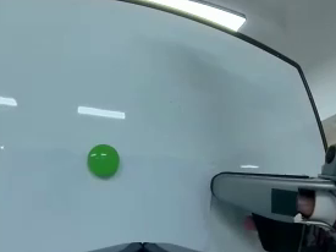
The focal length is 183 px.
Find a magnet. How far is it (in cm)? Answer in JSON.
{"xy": [103, 163], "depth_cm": 16.7}
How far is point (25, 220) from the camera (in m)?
0.136
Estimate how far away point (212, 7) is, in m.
1.249
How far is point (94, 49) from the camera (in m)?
0.206
